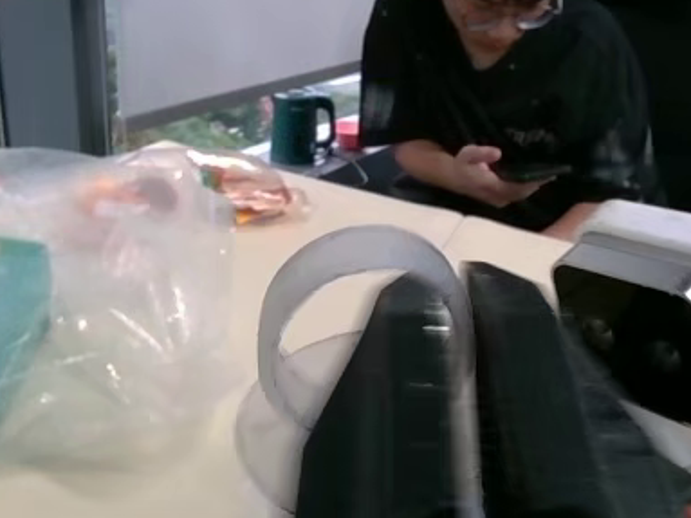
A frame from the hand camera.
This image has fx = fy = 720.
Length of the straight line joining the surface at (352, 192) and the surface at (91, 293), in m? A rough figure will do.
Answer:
0.37 m
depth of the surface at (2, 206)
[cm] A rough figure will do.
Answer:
47 cm
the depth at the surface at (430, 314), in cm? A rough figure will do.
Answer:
8 cm
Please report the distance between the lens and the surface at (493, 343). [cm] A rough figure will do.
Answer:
8 cm
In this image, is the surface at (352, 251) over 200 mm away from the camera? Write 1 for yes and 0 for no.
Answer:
0
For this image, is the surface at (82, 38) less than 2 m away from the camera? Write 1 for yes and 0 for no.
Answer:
1
